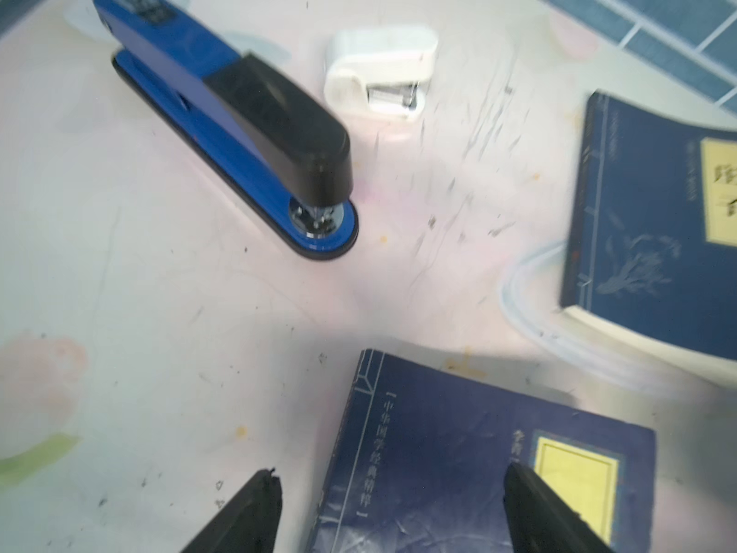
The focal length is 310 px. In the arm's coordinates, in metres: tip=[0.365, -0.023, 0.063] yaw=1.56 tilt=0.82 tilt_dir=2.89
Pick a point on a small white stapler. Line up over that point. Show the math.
Small white stapler: at (379, 60)
Where the gripper would land: (366, 451)
Gap right in the image ~ -0.002 m
Gap up in the image ~ 0.184 m
Image right, in the arm's axes = (cos(yaw), sin(yaw)) = (cos(1.56), sin(1.56)) = (0.011, 1.000)
Image up, in the arm's axes = (-sin(yaw), cos(yaw)) = (-1.000, 0.011)
Move = gap right * image right + gap up * image up = -0.002 * (0.011, 1.000) + 0.184 * (-1.000, 0.011) = (-0.184, 0.000) m
Goal = tip + move = (0.365, -0.023) + (-0.184, 0.000) = (0.181, -0.023) m
Length of the move = sqrt((-0.184)**2 + 0.000**2) = 0.184 m
Lined up before moving (within 0.02 m)? 0.184 >= 0.02, so no
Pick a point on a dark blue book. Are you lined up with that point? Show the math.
Dark blue book: at (680, 277)
Where the gripper would land: (366, 451)
Gap right in the image ~ 0.196 m
Gap up in the image ~ 0.089 m
Image right, in the arm's axes = (cos(yaw), sin(yaw)) = (cos(1.56), sin(1.56)) = (0.011, 1.000)
Image up, in the arm's axes = (-sin(yaw), cos(yaw)) = (-1.000, 0.011)
Move = gap right * image right + gap up * image up = 0.196 * (0.011, 1.000) + 0.089 * (-1.000, 0.011) = (-0.087, 0.197) m
Goal = tip + move = (0.365, -0.023) + (-0.087, 0.197) = (0.278, 0.174) m
Length of the move = sqrt((-0.087)**2 + 0.197**2) = 0.215 m
Lined up (within 0.02 m)? 0.215 >= 0.02, so no
